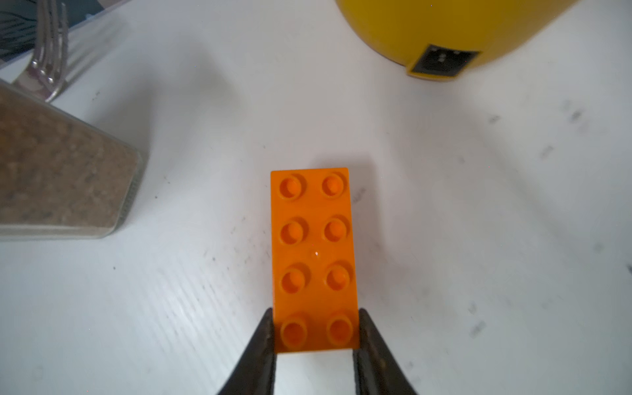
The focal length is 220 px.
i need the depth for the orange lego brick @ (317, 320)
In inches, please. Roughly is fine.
3in

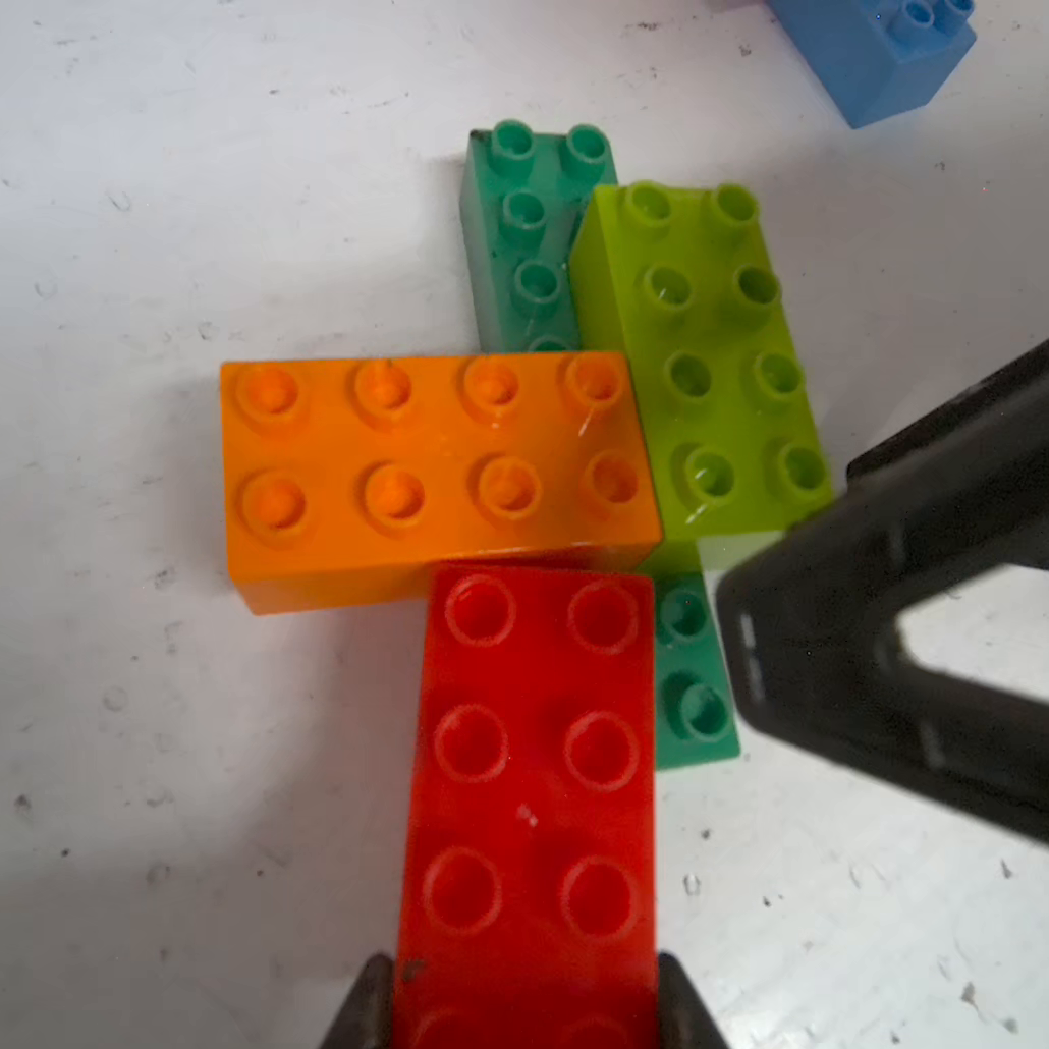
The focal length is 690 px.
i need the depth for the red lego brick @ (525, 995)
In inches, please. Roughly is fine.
3in

